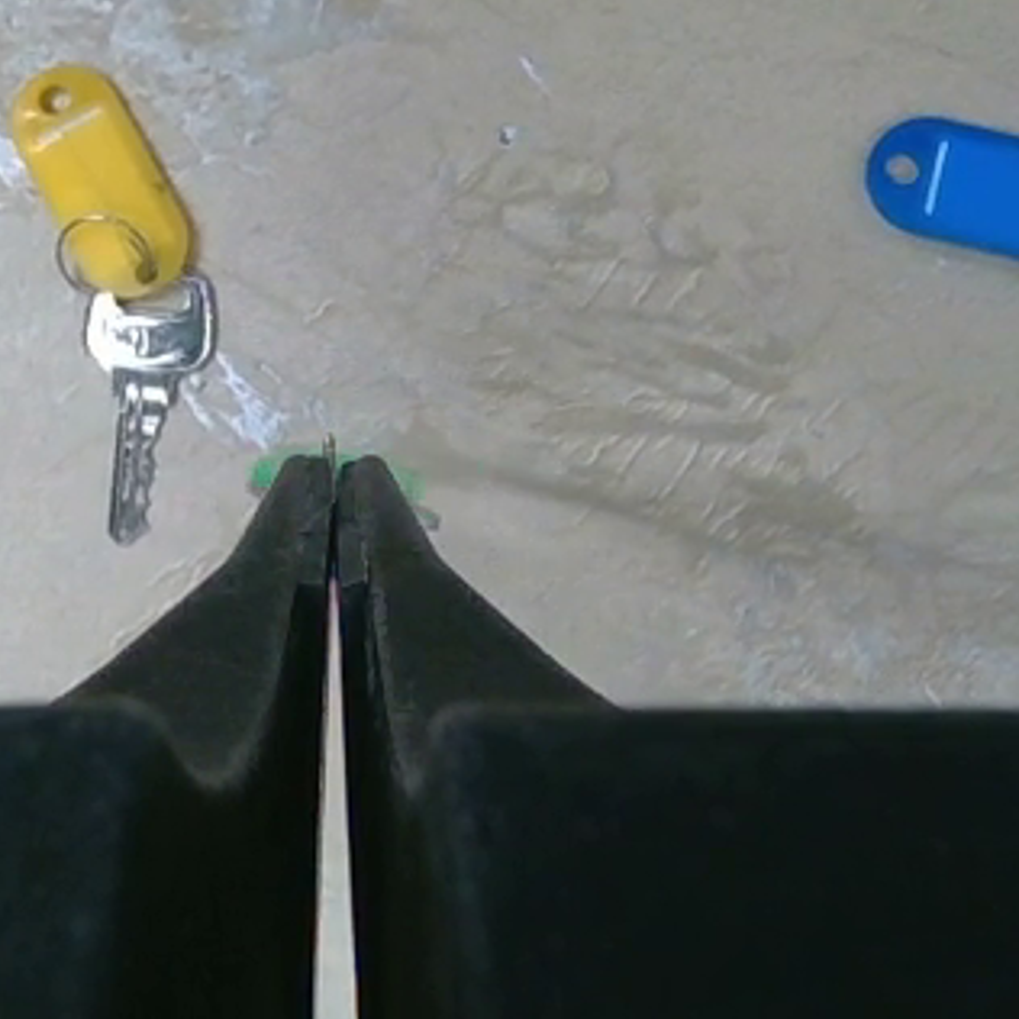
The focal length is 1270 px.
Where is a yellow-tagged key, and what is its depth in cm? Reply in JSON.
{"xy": [124, 237], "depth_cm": 24.0}
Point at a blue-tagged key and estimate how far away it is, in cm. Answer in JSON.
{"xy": [956, 185], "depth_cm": 22.3}
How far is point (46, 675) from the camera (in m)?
0.24
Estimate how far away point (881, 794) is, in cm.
3.2
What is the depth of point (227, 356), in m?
0.24
